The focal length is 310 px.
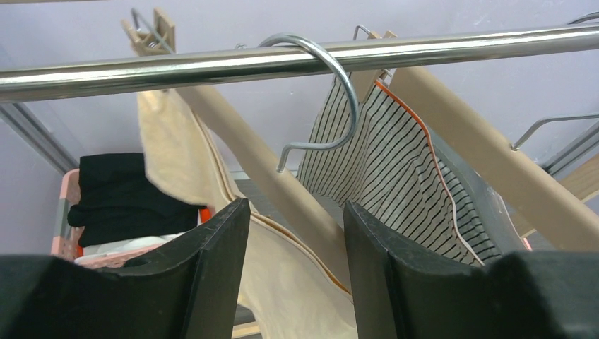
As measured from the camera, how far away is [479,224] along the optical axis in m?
0.21

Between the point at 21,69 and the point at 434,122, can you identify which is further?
the point at 434,122

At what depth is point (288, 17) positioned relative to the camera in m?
0.45

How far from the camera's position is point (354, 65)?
10.1 cm

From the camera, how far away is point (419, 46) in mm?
103

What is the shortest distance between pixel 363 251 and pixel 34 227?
2.361 feet

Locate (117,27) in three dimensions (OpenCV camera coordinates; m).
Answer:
(-0.265, -0.210, 0.440)

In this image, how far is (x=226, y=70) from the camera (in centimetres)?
9.4

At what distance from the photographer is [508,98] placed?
60.7 centimetres

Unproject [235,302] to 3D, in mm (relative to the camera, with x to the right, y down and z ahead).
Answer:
(-24, 50, 117)

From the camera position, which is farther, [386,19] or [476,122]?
[386,19]

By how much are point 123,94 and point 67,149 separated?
0.734ft

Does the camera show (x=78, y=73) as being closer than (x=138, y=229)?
Yes

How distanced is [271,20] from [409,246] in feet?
1.45

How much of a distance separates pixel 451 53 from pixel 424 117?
0.10 meters

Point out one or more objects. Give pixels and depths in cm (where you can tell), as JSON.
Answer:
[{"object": "cream-beige boxer briefs", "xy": [176, 155]}, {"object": "grey striped boxer briefs", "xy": [381, 169], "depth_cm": 25.0}]

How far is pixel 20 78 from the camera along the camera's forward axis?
0.274 feet

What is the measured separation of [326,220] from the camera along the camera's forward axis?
0.489 feet
